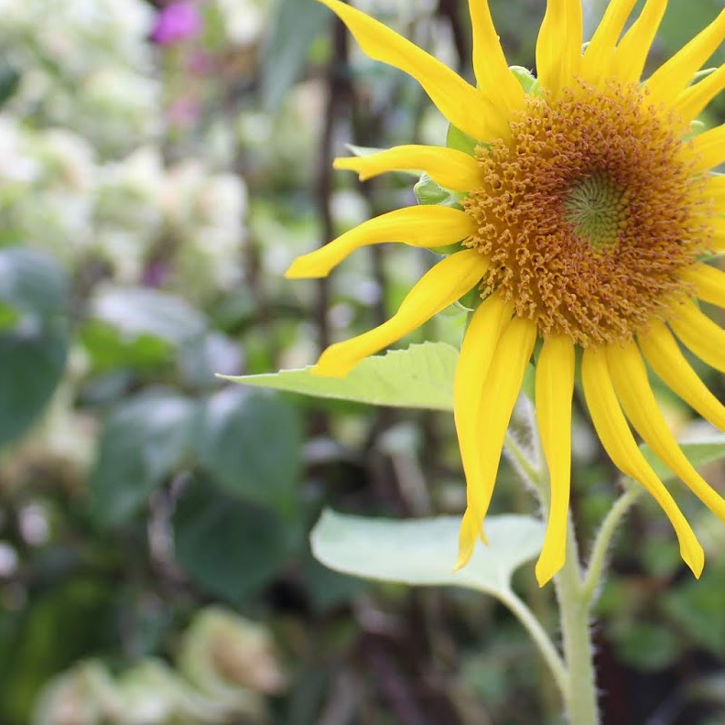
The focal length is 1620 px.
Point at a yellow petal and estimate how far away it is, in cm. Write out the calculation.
Position in the image: (554, 444)
Edge pixels: (546, 585), (557, 336)
Size in pixels = √((557 − 546)² + (585 − 336)²) = 249 px
Real size ≈ 5.0 cm
Distance = focal length × real size ÷ size in pixels = 1620 × 5.0 ÷ 249 = 32.5 cm
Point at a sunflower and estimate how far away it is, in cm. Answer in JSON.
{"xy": [598, 220], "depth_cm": 36.3}
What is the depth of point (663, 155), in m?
0.352
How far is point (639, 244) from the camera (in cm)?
35.1
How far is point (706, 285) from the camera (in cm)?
35.4
